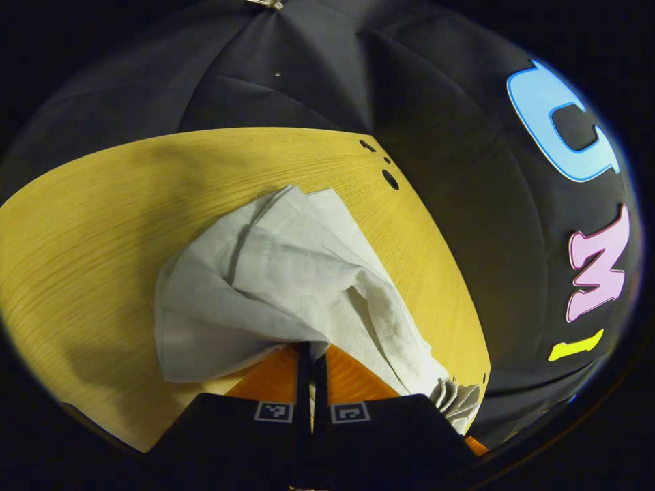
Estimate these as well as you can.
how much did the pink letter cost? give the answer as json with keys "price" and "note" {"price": null, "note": "can't tell the price from the photo"}
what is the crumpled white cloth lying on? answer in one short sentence the white cloth is lying on a yellow wooden table.
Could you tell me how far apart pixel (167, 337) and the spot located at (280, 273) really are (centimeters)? 8.6 cm
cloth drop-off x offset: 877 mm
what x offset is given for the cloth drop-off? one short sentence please the x offset for the cloth drop-off is 877 mm.
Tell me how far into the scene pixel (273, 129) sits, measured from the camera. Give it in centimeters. 23.3 cm
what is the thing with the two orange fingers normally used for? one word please gripping
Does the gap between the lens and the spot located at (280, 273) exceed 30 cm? Nope
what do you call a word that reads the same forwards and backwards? a palindrome
